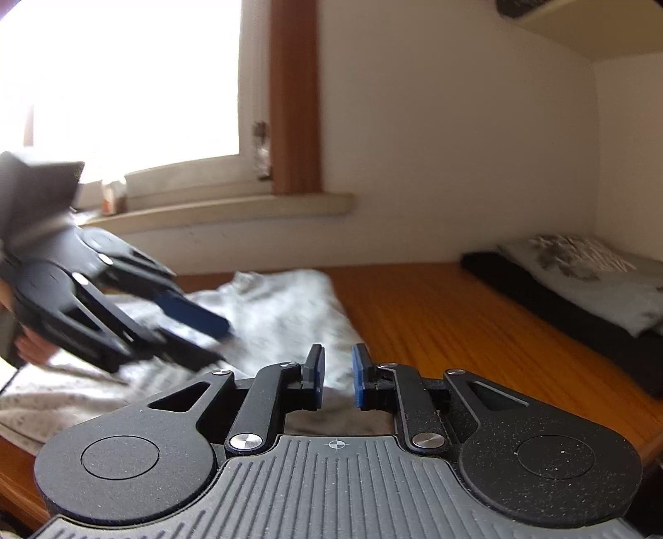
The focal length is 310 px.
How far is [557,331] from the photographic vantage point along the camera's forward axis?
0.263 meters

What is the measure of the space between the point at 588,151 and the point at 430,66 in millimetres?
382

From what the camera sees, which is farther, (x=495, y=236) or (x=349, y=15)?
(x=495, y=236)

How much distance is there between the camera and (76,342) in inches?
4.40

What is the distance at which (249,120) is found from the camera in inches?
19.46

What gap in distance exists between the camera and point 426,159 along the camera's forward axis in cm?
44.2

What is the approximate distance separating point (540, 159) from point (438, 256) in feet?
0.907

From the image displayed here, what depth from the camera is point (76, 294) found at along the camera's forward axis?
130mm

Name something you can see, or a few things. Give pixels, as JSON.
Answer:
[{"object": "window sill", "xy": [231, 209]}]

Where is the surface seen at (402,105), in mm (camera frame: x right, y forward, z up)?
(98, 412, 264)

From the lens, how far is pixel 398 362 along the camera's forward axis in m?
0.245

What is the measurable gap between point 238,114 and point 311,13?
0.232 metres

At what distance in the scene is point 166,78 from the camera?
0.465 m

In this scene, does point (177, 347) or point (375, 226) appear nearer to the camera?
point (177, 347)

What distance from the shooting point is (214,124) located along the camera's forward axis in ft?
1.691

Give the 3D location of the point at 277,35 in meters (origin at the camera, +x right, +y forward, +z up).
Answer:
(-0.091, 0.355, 0.367)

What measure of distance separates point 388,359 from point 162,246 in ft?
1.338

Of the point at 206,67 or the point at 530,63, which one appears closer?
the point at 530,63
